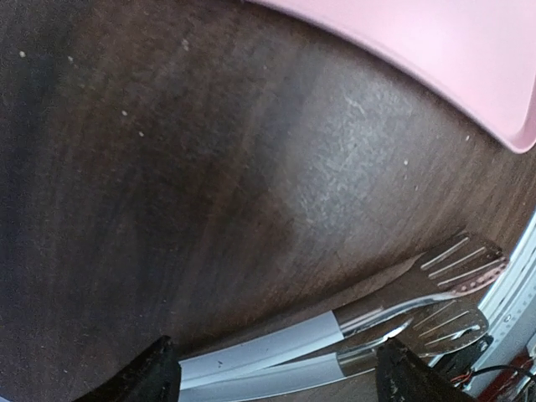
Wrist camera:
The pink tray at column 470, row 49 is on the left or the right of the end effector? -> right
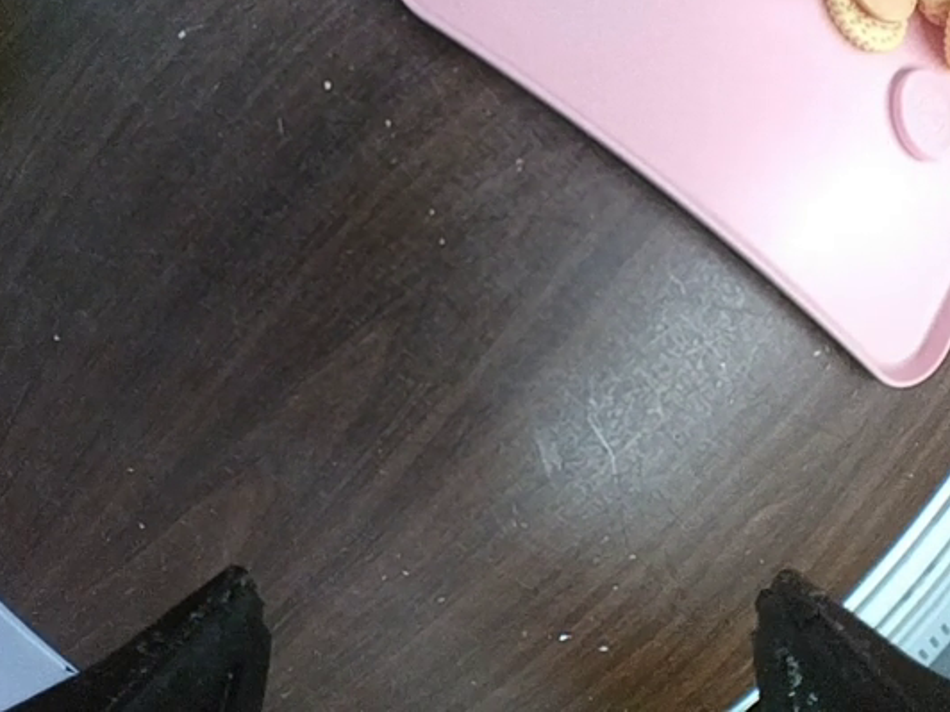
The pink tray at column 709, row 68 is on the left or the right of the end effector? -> right
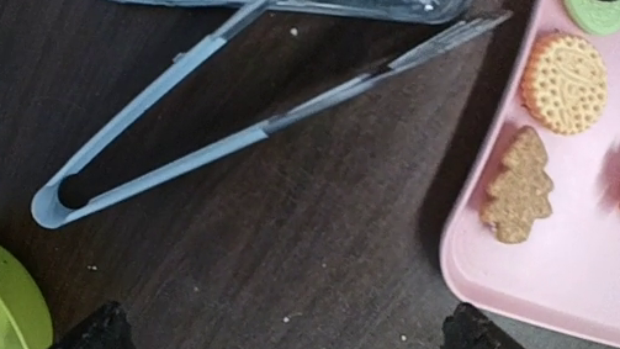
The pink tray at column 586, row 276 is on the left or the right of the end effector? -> right
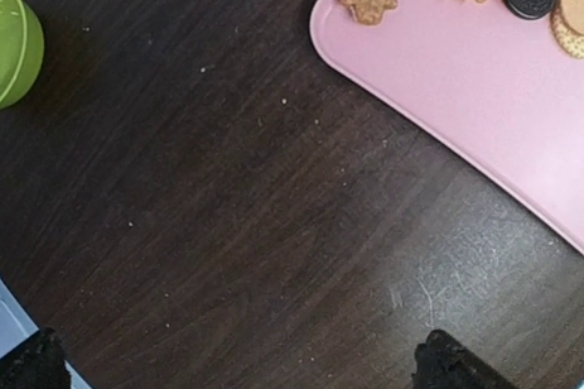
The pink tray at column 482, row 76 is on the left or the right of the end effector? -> right
